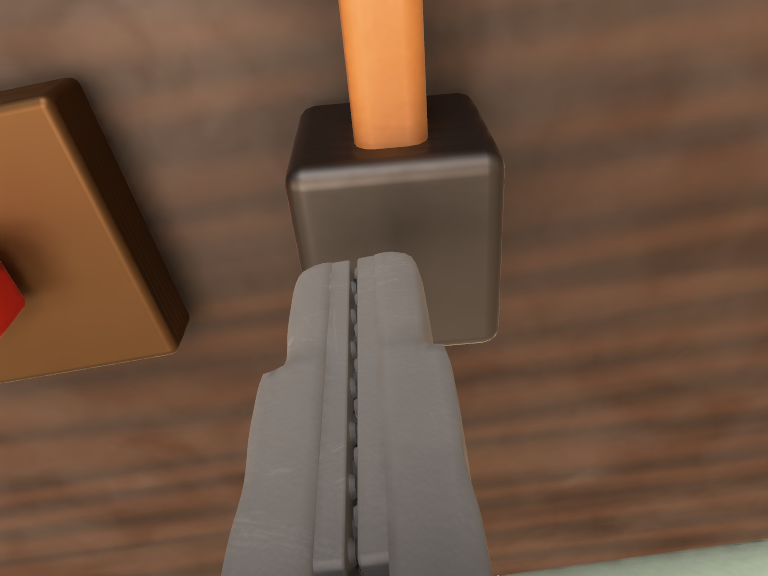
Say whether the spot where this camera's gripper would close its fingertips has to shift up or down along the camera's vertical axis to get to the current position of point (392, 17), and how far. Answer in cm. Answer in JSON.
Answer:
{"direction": "up", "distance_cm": 4.4}

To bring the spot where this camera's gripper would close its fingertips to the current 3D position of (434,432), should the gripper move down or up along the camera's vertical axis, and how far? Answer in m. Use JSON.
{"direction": "down", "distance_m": 0.031}

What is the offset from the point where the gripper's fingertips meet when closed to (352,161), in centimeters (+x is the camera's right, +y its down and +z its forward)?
(-0.2, -1.6, 0.2)

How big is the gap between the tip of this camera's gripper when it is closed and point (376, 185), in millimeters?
11

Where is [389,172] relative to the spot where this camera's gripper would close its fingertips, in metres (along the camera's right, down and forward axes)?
(0.006, -0.013, 0.000)

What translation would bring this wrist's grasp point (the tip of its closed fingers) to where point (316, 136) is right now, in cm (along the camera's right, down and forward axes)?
(-1.2, -2.5, 1.7)

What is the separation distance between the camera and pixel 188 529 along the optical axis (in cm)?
29.3

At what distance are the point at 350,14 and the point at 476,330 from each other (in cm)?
8.4

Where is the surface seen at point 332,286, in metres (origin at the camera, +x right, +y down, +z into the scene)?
(-0.009, 0.000, 0.102)

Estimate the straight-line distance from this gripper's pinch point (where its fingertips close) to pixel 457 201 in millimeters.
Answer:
24

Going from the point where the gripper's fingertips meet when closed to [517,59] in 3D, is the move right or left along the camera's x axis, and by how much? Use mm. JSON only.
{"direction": "right", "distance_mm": 44}

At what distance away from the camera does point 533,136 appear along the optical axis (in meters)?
0.185

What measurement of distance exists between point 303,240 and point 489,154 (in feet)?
0.158

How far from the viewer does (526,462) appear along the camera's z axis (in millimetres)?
273

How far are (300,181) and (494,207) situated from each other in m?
0.046

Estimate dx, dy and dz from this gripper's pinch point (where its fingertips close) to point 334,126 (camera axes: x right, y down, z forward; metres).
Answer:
(-0.008, -0.029, 0.022)

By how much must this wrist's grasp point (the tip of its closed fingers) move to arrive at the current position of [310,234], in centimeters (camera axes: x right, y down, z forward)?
(-1.2, 0.0, 0.7)

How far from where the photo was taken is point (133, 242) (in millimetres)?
183

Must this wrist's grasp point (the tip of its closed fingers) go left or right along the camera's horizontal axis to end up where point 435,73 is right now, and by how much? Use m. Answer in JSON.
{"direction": "right", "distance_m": 0.020}

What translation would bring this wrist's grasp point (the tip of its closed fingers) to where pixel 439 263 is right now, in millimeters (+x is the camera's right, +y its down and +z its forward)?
(19, 7, 13)
